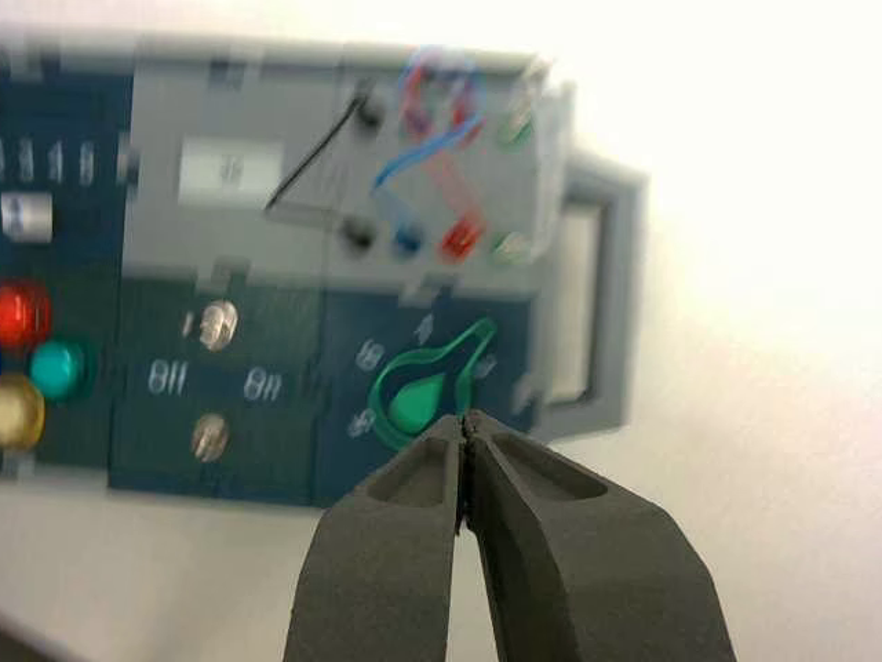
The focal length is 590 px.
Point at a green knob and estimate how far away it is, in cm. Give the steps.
Pixel: (59, 362)
Opposite edges: (57, 341), (57, 399)
Size in the image = 399 − 341 = 58 px
Actual size ≈ 2.8 cm
Depth = focal length × actual size ÷ size in the image = 590 × 2.8 ÷ 58 = 28.5 cm
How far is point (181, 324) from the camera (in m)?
0.287
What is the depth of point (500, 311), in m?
0.282
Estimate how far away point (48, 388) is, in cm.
27.8
